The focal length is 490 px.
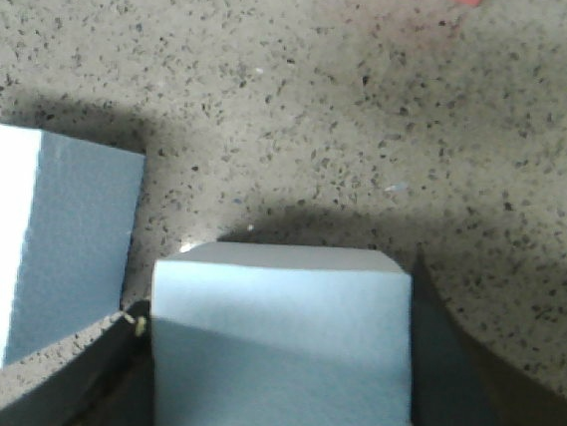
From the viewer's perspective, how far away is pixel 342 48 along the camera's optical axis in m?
0.165

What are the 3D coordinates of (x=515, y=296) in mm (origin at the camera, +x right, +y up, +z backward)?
(73, -26, -160)

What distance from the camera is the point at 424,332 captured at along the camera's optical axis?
0.099 m

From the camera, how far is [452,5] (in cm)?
16.0

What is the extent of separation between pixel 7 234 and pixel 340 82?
110 millimetres

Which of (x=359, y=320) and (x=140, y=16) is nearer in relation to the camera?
(x=359, y=320)

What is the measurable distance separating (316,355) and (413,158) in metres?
0.083

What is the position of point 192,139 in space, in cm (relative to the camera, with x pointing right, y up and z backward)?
(-3.2, 2.6, -17.2)

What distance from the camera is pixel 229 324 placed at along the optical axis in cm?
10.8

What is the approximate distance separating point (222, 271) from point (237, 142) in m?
0.072

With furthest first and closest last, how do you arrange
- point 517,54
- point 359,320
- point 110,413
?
1. point 517,54
2. point 359,320
3. point 110,413

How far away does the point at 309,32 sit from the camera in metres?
0.166

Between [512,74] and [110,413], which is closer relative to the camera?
[110,413]

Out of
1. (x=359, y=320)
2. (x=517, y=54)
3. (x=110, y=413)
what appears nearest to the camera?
(x=110, y=413)

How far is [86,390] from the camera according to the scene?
0.256 ft

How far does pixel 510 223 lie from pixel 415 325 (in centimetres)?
7.4

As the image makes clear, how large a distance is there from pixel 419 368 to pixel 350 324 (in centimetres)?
1.6

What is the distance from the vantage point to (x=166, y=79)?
0.568 feet

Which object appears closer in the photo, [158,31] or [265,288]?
[265,288]

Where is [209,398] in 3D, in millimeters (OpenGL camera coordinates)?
(-16, -40, -108)

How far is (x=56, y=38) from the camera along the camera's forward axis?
0.178 meters

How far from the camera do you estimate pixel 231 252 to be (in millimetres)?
136

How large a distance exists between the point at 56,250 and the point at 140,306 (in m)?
0.039
